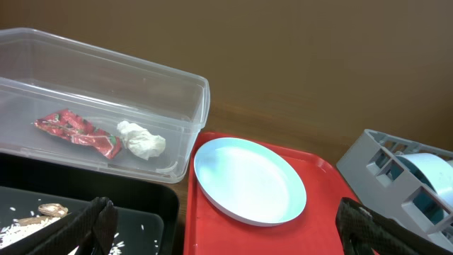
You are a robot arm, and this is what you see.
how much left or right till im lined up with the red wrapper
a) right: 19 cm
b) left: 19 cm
b) left: 19 cm
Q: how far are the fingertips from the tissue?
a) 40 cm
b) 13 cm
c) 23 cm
c) 23 cm
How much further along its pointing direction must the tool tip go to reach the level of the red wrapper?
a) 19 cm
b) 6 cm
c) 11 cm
a) 19 cm
